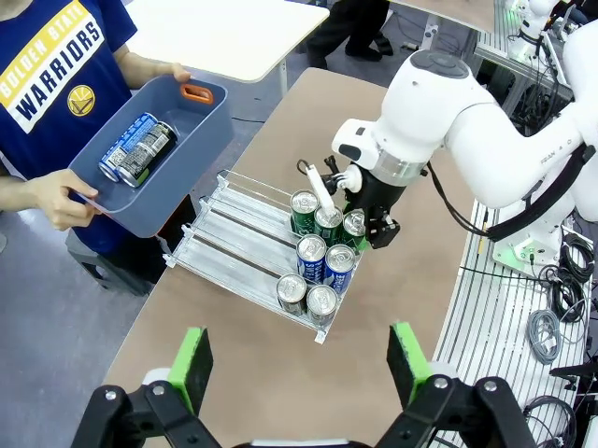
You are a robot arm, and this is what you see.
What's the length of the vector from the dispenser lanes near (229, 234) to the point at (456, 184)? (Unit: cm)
57.5cm.
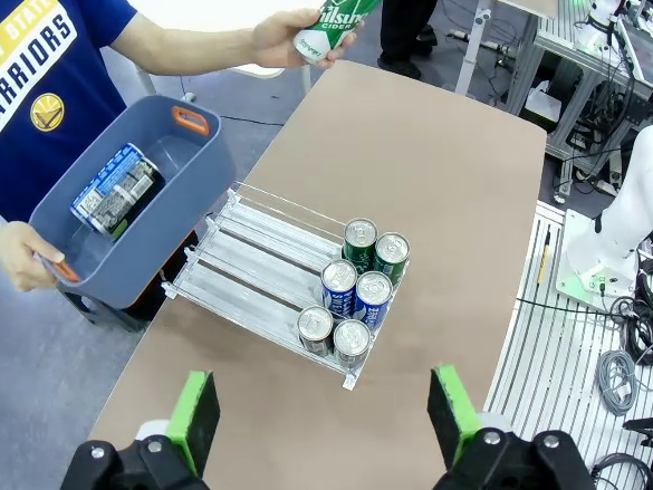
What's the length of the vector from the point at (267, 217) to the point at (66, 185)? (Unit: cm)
39.0cm.
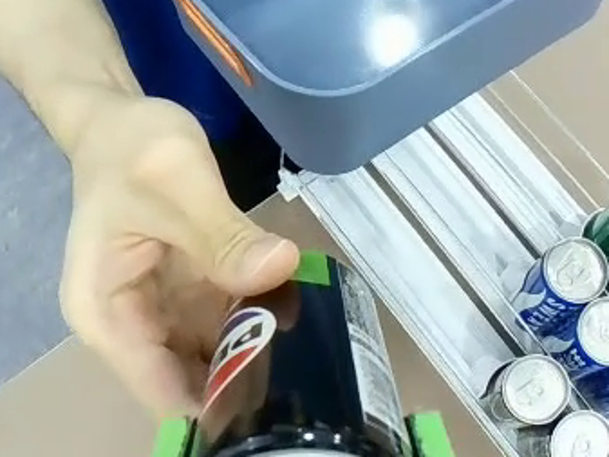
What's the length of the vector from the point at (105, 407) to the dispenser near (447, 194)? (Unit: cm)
39.3cm.
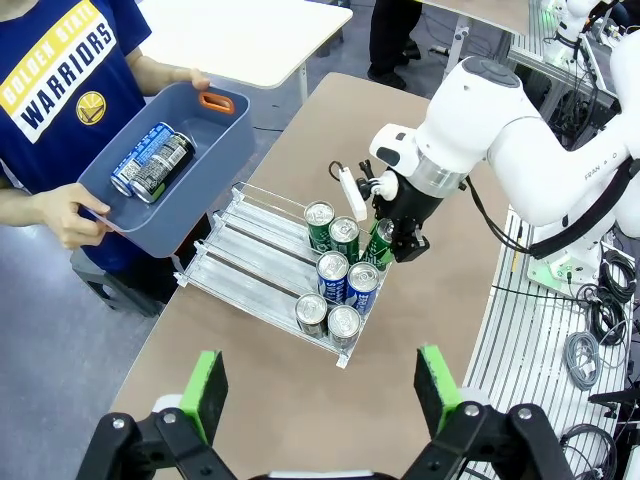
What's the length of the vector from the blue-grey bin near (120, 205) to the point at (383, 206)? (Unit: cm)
42.5cm.
